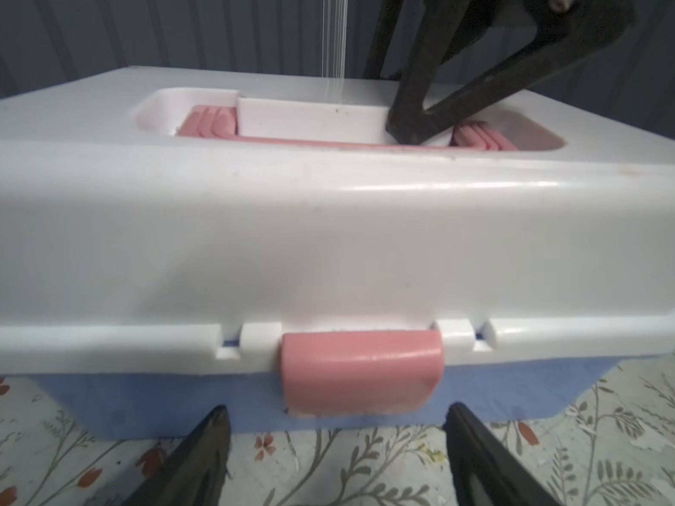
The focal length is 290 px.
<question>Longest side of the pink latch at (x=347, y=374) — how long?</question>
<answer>48 millimetres</answer>
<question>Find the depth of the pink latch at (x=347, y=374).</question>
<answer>84 millimetres</answer>
